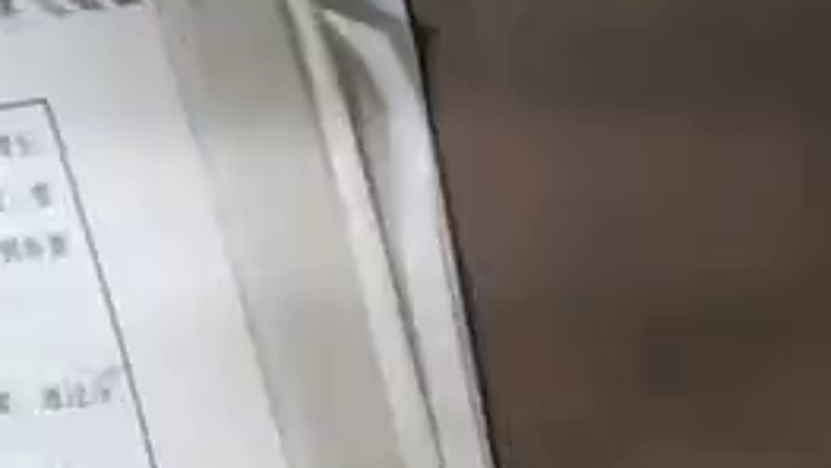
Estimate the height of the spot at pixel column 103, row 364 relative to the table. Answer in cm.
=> Its height is 1.8 cm.
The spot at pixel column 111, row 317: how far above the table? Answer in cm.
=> It's 1.7 cm up.
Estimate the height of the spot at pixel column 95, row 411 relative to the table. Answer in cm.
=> It's 1.8 cm up.
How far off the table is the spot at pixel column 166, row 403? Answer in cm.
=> Its height is 1.6 cm.
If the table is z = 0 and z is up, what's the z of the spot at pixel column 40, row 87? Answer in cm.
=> It's 1.6 cm up.
